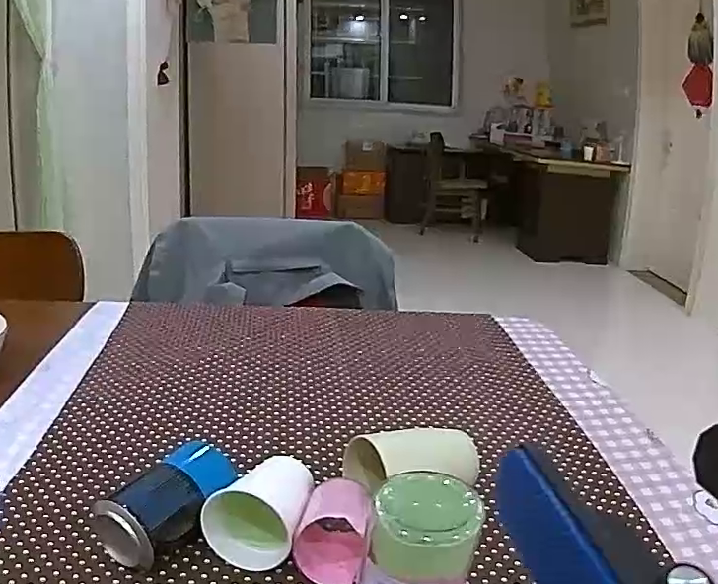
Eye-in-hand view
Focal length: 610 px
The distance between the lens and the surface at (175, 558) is 0.43 metres.
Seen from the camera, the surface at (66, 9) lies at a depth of 2.13 metres.
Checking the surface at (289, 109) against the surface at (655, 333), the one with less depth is the surface at (655, 333).
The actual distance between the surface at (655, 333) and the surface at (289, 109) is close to 2.68 metres.
